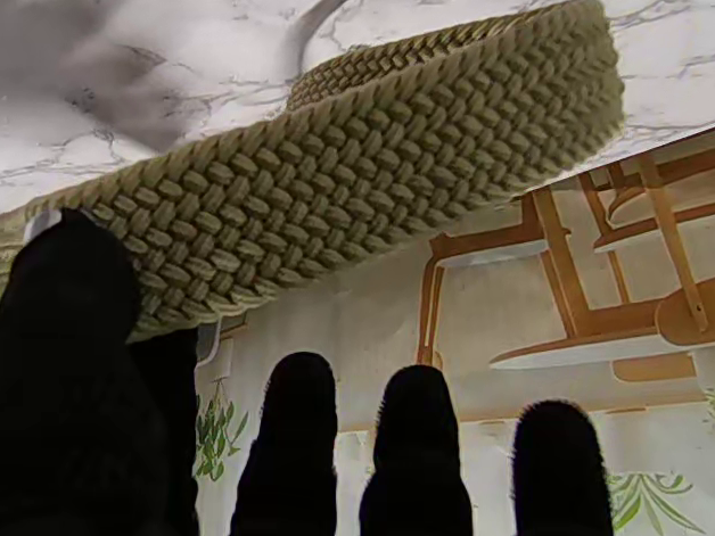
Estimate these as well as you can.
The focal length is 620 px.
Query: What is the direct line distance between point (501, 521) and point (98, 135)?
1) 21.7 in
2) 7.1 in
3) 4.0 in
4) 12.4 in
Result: 1
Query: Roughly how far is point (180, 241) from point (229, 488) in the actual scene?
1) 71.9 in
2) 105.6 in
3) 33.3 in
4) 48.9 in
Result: 3
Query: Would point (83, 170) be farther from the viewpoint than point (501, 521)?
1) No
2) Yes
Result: 1
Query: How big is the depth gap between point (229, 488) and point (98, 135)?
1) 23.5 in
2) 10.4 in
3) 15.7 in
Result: 1
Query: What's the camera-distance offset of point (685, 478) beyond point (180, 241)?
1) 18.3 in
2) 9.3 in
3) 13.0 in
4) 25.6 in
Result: 1
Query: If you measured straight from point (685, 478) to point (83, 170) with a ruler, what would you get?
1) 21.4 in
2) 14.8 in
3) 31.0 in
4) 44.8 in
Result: 1
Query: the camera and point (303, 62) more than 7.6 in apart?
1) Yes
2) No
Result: 1
